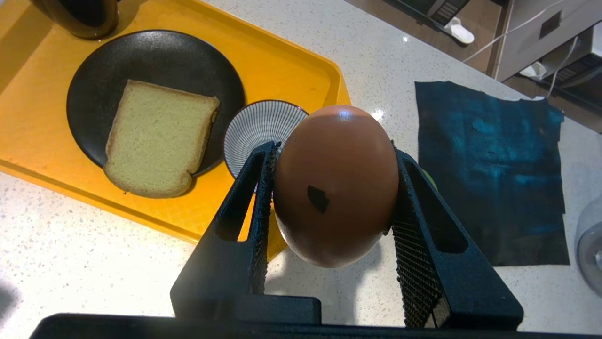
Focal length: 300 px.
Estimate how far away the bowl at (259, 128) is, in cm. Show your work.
Physical size ~ 10.0 cm
Endpoints: (224, 153), (295, 105)
Apparent size = sqrt((295 - 224)**2 + (153 - 105)**2) = 86 px
Distance = focal length * physical size / apparent size = 300 * 10.0 / 86 = 34.9 cm
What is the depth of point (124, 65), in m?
0.372
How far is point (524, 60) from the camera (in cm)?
139.5
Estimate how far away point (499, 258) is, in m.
0.433
